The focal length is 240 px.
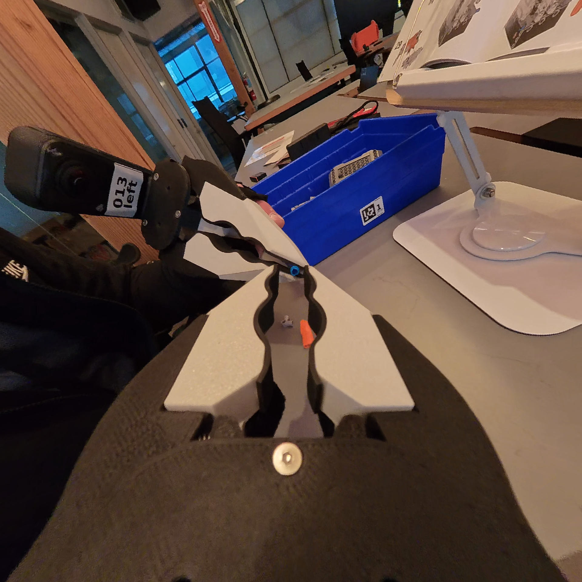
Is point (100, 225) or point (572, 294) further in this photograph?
point (100, 225)

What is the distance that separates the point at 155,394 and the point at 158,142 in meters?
5.099

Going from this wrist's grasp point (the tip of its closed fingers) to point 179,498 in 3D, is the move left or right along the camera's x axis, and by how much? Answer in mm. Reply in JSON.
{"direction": "left", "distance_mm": 21}

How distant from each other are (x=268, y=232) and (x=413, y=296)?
0.637 ft

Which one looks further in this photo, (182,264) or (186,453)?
(182,264)

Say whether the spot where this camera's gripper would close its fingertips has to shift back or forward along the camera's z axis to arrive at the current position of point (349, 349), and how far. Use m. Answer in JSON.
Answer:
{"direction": "back", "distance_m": 0.072}

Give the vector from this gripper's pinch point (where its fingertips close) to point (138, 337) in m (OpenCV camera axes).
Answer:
(-0.227, 0.084, 0.212)

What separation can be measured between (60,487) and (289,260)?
0.274 metres

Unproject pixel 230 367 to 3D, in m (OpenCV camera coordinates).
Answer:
(-0.018, 0.023, 0.073)

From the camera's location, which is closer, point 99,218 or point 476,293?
point 476,293

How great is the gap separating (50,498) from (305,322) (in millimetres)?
271

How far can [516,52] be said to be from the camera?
0.148 meters

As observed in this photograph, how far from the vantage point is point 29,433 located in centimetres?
20.9

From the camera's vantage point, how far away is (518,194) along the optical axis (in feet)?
1.019

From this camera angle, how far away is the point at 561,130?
0.369 meters

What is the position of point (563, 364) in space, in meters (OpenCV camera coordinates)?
(0.201, 0.054, 0.180)

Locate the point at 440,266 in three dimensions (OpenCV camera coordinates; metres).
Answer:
(0.174, -0.028, 0.284)

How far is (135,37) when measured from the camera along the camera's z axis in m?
4.060

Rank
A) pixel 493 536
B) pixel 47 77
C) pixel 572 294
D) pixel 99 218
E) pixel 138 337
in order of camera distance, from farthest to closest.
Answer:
pixel 99 218 > pixel 47 77 > pixel 138 337 > pixel 572 294 > pixel 493 536

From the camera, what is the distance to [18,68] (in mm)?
437

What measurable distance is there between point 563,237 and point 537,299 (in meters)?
0.083

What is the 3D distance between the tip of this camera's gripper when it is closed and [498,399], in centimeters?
18.3

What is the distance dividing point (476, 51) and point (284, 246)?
197mm

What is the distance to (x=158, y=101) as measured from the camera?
13.435ft

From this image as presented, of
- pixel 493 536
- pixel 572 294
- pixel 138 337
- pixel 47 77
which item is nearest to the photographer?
pixel 493 536

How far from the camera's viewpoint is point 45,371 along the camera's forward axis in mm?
260

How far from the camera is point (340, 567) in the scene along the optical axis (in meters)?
0.037
